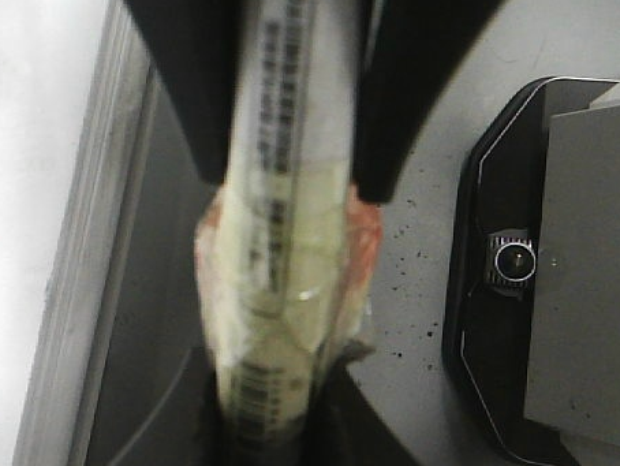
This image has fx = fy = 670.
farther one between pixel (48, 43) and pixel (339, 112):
pixel (48, 43)
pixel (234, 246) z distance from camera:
3 inches
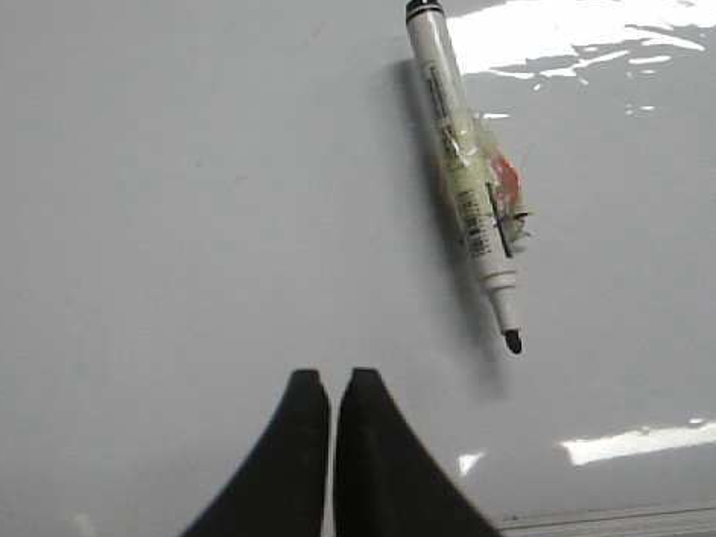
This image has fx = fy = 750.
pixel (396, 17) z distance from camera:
12 inches
